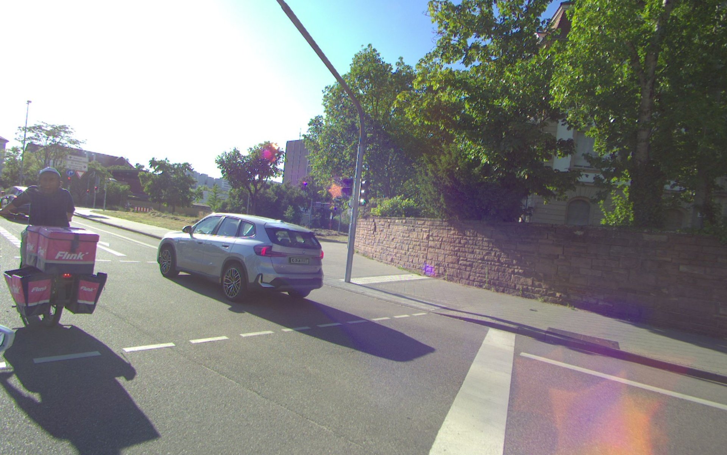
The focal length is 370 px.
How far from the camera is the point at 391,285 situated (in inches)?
473

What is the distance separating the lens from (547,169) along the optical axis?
1149 cm

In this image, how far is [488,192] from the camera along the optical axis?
473 inches

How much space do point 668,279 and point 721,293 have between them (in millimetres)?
1003

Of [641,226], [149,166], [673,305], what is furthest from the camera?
[149,166]

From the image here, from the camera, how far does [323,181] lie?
135 feet

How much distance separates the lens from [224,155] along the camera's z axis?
4849 cm

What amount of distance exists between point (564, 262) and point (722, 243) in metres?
3.47

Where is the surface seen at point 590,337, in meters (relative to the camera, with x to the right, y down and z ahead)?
(4.62, 1.96, 7.67)

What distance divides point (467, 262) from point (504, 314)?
4.95 m

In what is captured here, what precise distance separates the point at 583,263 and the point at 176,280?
10845 mm

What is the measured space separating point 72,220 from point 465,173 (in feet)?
33.6

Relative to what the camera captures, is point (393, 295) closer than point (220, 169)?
Yes

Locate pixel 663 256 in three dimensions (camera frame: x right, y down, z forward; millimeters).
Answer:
(7657, 473, 9600)

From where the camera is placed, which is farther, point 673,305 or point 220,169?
point 220,169

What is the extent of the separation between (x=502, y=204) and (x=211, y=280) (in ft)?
29.8

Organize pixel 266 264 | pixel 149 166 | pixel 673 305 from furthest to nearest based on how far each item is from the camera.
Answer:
pixel 149 166 → pixel 673 305 → pixel 266 264

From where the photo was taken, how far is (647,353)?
6874mm

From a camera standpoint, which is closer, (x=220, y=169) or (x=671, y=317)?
(x=671, y=317)

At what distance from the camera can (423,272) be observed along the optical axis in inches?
623

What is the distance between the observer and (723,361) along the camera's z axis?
22.5 feet

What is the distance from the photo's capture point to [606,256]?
1043 cm

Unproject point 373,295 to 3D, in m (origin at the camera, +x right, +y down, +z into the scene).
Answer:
(0.22, 1.51, 10.22)
